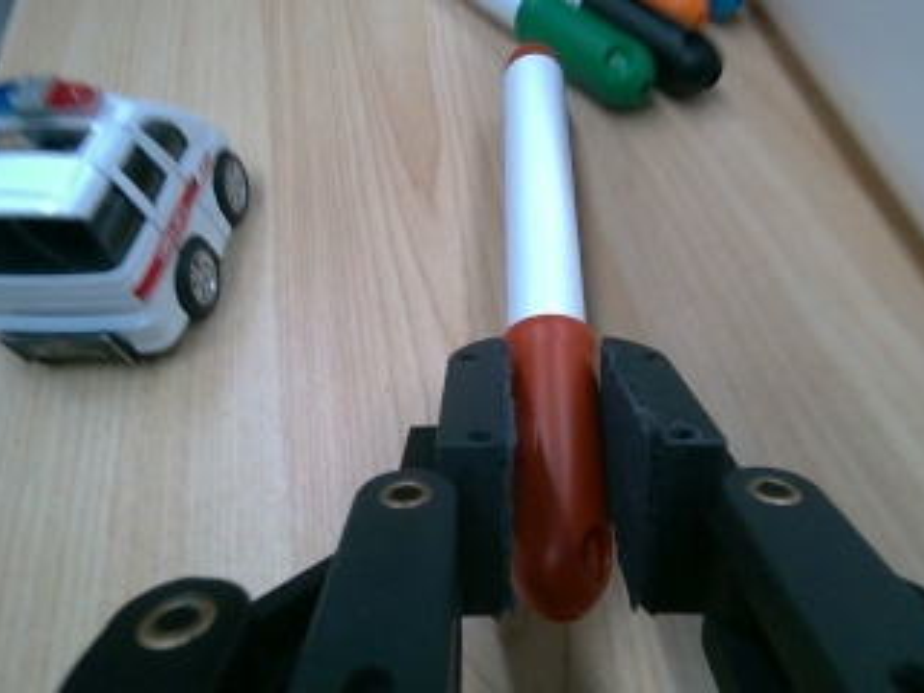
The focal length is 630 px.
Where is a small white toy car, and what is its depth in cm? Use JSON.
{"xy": [79, 209], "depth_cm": 10.6}
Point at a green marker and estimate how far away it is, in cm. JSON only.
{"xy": [607, 62], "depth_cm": 16.9}
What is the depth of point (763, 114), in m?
0.17
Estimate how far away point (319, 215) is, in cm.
15.4
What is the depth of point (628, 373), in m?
0.09
